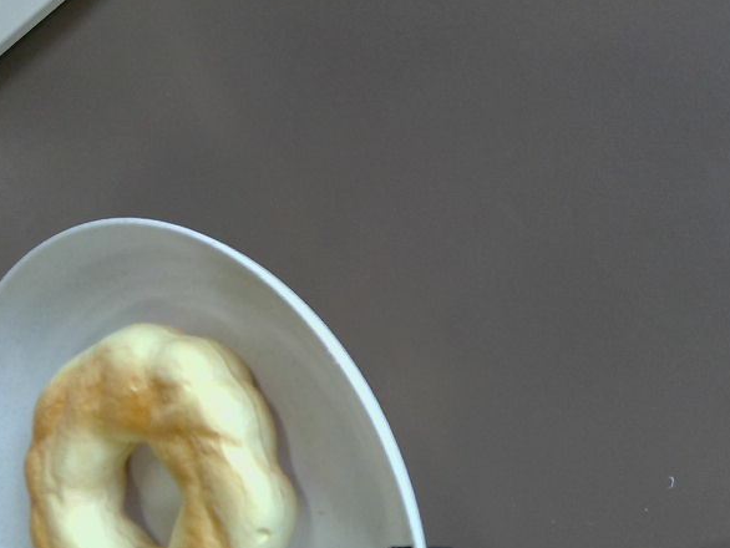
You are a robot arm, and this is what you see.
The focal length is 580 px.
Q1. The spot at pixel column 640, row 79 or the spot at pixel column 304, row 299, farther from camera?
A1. Between the spot at pixel column 640, row 79 and the spot at pixel column 304, row 299, the more distant from the lens is the spot at pixel column 304, row 299.

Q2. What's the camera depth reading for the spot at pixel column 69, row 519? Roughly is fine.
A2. The z-distance from the camera to the spot at pixel column 69, row 519 is 20 centimetres.

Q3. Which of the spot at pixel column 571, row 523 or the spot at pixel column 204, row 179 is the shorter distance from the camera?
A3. In the depth comparison of the spot at pixel column 571, row 523 and the spot at pixel column 204, row 179, the closer one is the spot at pixel column 571, row 523.

